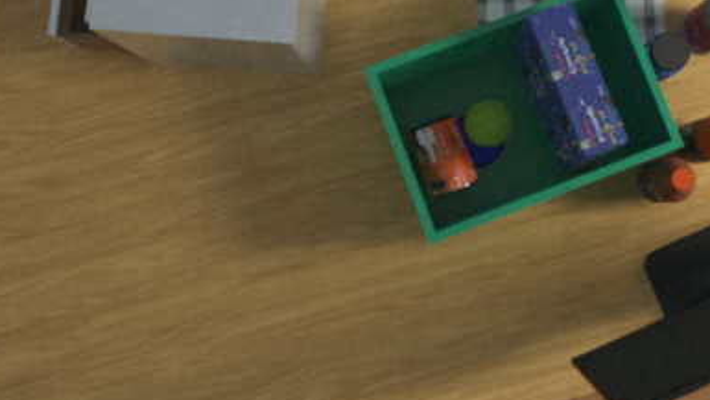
Am I right that the box seen at (567,87) is closer to the camera than pixel (655,279), or not?
Answer: yes
9ft — is the bottle seen at (666,181) closer than that to the camera?
Answer: yes
Report the depth value at pixel (366,141).
Answer: about 5ft
1ft: is pixel (662,380) farther than that from the camera?
Answer: yes
Report the depth value at pixel (567,56).
Answer: about 4ft
Need depth of pixel (179,61) from the camera.
Answer: about 4ft
Need depth of pixel (74,41) from the camera.
Answer: about 4ft
